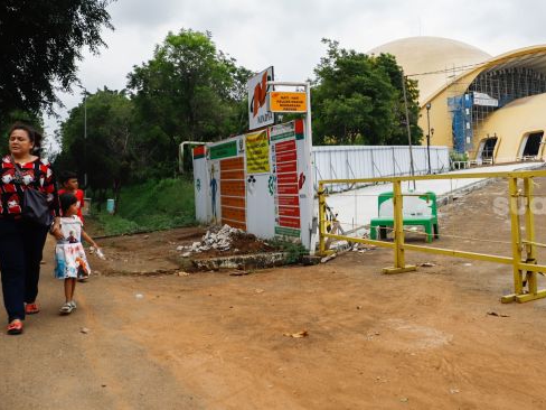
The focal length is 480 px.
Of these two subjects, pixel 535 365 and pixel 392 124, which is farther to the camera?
pixel 392 124

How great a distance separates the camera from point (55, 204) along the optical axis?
438 centimetres

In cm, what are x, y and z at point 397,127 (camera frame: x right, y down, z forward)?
(830, -517, 3135)

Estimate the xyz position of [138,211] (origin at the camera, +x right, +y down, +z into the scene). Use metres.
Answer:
(-7.28, 0.33, 26.61)

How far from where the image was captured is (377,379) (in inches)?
113

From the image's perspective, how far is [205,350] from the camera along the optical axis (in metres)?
3.56

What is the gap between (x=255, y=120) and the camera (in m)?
10.0

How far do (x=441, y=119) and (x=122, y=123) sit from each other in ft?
115

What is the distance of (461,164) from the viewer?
40.7 m

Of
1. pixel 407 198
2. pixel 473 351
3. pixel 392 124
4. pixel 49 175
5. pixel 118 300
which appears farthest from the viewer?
pixel 392 124

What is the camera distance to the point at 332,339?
3.70 metres

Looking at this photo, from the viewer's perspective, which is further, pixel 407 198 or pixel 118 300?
pixel 407 198

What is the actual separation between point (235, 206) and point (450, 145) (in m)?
47.3

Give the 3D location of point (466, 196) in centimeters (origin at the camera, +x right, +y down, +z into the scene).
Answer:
(673, -29, 1627)

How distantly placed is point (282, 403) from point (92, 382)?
47.1 inches

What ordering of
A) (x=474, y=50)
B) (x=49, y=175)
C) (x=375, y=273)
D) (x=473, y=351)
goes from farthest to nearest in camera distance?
(x=474, y=50) > (x=375, y=273) > (x=49, y=175) > (x=473, y=351)

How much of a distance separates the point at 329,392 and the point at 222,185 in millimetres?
9892

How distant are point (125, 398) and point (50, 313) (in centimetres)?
236

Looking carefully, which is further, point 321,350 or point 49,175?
point 49,175

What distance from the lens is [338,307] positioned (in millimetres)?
4757

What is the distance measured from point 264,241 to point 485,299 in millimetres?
5300

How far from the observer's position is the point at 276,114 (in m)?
9.00

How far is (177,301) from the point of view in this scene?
17.5ft
